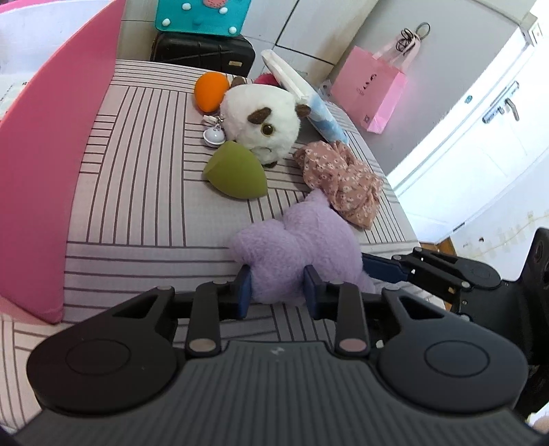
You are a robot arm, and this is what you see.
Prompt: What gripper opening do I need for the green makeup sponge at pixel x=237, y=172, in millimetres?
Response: 54 millimetres.

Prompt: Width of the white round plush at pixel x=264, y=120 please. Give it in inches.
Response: 2.5 inches.

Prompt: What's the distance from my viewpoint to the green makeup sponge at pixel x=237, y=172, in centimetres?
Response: 19.3 centimetres.

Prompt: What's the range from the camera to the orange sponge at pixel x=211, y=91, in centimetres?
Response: 24.1 centimetres.

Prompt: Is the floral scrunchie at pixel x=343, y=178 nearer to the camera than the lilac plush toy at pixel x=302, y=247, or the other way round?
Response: The lilac plush toy.

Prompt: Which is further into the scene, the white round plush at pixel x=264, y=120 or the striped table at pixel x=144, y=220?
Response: The white round plush.

